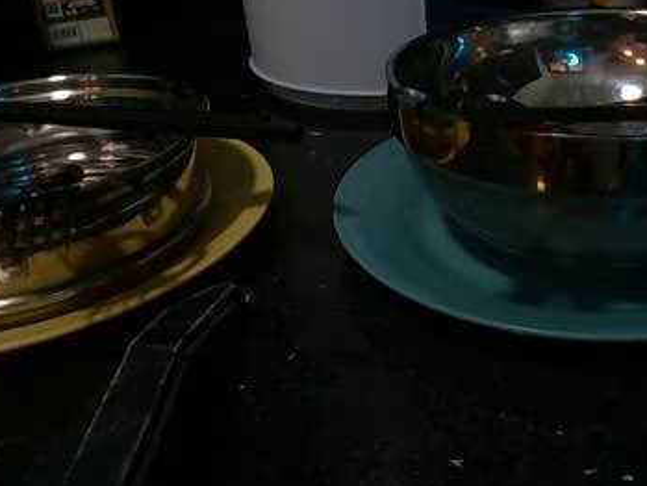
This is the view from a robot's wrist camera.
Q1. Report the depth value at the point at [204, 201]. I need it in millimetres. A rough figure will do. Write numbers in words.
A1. Three hundred forty-six millimetres

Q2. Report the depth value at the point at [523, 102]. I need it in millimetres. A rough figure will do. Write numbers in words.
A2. Three hundred twenty-seven millimetres

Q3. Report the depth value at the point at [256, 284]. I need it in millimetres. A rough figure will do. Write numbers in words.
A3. Three hundred eight millimetres

